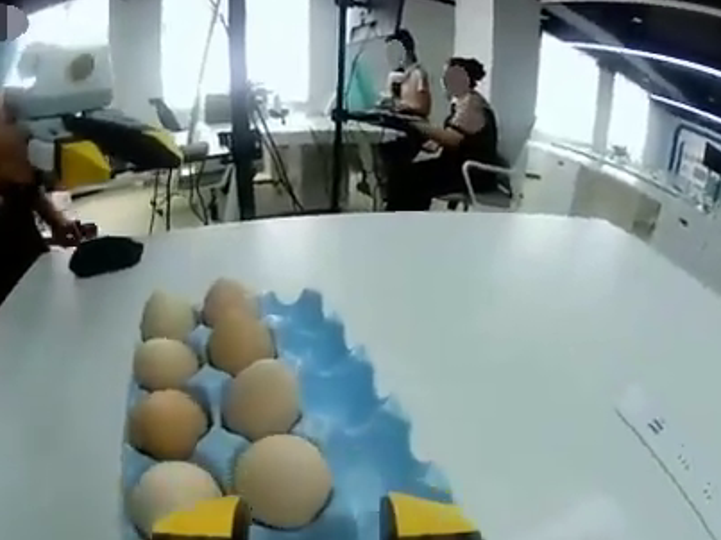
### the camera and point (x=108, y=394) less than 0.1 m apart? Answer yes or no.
No

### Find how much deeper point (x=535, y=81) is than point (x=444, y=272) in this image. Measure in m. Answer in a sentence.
The distance from the camera to point (x=535, y=81) exceeds that to point (x=444, y=272) by 3.29 m.

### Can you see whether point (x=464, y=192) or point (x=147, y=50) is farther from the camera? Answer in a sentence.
Of the pair point (x=464, y=192) and point (x=147, y=50), the one farther out is point (x=147, y=50).

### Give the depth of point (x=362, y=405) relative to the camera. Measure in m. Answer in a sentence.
Point (x=362, y=405) lies at roughly 0.20 m from the camera.

